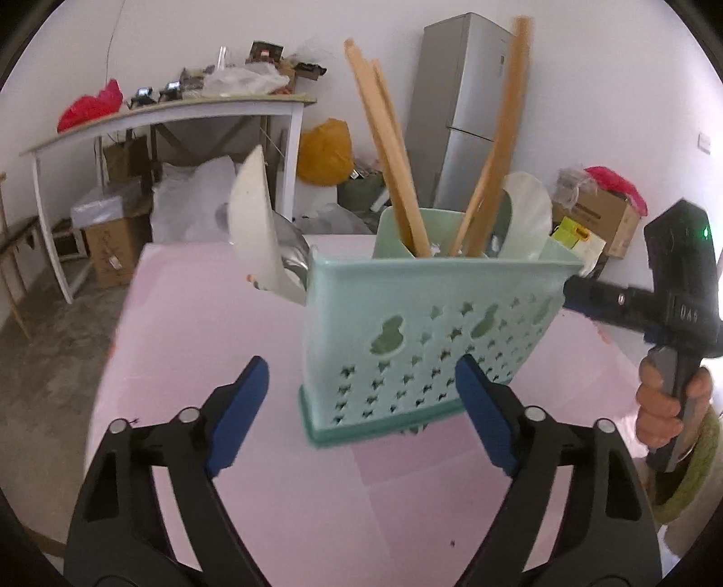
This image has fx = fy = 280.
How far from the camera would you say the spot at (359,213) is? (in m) About 1.91m
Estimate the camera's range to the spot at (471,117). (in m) About 1.41m
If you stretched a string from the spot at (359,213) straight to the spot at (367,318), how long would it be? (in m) About 1.88m
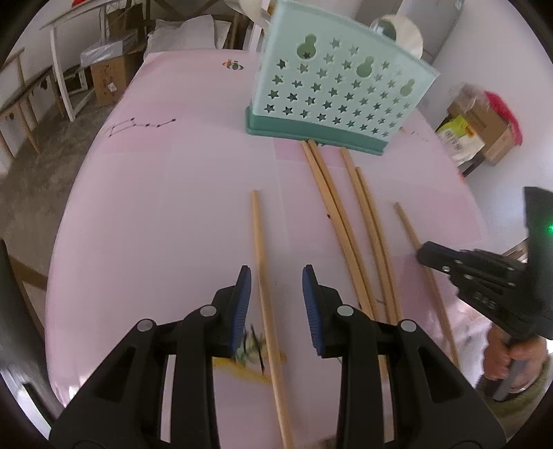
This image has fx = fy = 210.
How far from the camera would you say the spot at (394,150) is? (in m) About 0.28m
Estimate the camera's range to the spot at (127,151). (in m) About 0.16m
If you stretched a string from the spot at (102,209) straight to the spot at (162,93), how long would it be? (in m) About 0.19m
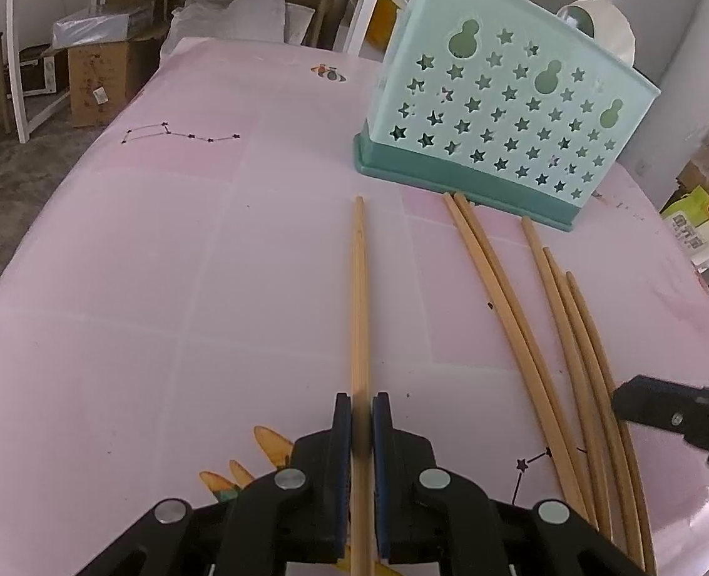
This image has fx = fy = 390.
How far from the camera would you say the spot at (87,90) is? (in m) About 0.92m
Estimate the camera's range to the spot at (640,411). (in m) About 0.13m
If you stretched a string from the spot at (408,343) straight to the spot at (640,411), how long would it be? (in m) About 0.11m
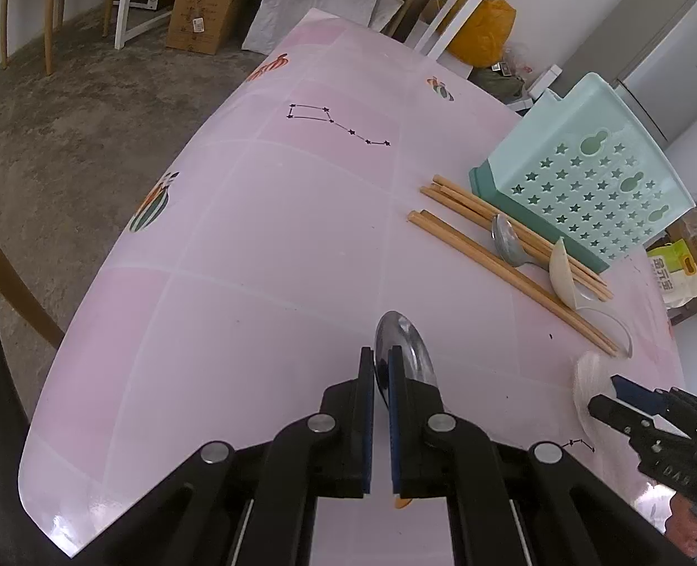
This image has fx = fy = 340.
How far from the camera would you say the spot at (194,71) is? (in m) About 0.91m
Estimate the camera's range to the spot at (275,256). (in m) About 0.16m
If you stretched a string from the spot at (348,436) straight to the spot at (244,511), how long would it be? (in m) About 0.03m
